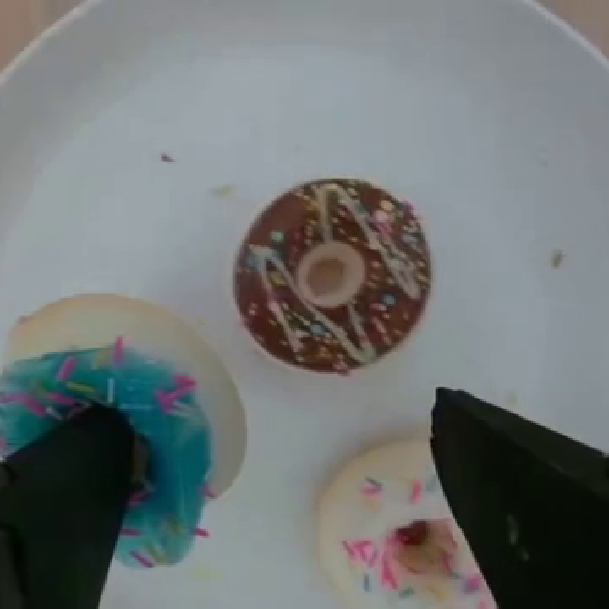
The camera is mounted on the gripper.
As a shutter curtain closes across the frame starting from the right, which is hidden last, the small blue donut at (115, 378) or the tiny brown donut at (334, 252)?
the small blue donut
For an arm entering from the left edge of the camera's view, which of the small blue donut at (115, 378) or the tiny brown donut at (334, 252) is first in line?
the small blue donut
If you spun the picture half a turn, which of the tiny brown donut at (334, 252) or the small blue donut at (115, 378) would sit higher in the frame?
the small blue donut
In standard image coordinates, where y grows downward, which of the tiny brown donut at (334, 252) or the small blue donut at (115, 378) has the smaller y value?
the tiny brown donut
